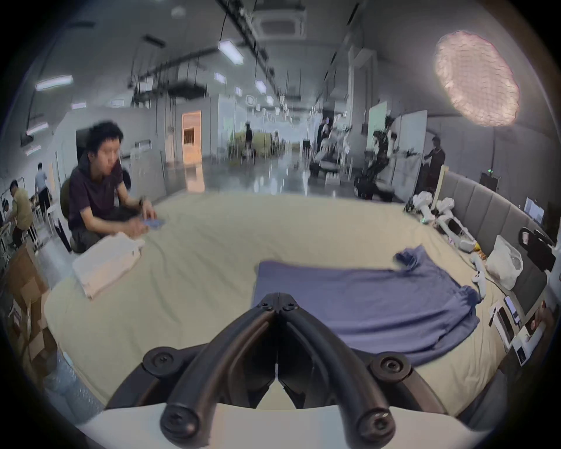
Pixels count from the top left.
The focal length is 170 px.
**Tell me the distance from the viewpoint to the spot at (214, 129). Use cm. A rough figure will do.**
About 558 centimeters.

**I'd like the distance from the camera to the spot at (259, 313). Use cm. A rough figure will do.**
About 8 centimeters.

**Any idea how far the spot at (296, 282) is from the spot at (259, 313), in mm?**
About 315 millimeters.

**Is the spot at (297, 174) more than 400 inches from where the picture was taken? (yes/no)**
No.

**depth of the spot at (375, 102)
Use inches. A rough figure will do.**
About 163 inches.

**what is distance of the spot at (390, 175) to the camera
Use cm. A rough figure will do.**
About 305 centimeters.

